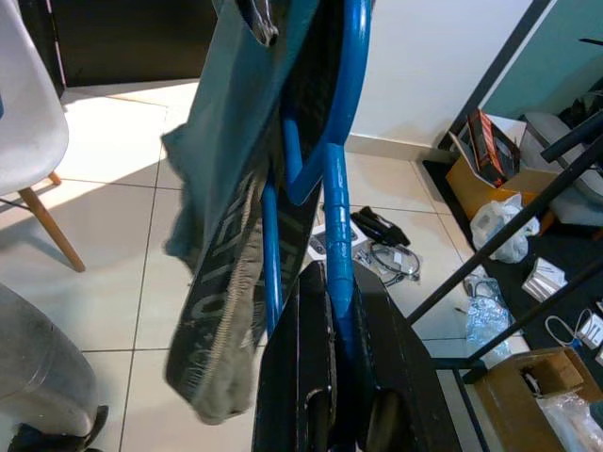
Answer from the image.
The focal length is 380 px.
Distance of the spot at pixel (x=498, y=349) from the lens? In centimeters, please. 111.6
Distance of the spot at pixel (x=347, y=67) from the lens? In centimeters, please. 8.0
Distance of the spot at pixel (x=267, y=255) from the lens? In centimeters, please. 12.1
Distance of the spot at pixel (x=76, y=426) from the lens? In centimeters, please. 61.1
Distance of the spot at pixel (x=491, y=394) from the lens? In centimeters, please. 99.9
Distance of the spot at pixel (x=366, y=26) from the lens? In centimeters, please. 7.9
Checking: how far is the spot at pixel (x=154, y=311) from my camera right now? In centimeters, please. 95.5
